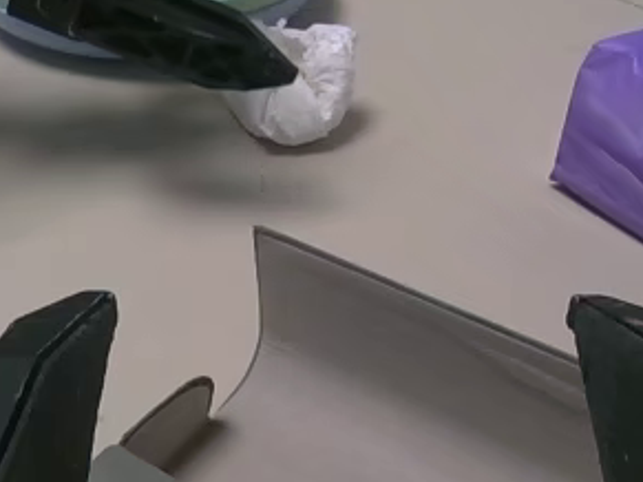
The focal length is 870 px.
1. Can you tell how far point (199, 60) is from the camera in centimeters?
29.1 cm.
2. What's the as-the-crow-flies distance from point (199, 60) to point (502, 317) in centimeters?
13.0 cm.
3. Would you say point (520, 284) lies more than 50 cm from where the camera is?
No.
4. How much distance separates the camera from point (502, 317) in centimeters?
28.7 cm.
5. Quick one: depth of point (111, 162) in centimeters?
34.3 cm.
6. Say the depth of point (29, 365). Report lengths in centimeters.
9.7 cm.
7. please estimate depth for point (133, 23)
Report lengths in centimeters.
28.2 cm.
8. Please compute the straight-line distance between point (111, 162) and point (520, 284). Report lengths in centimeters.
16.2 cm.
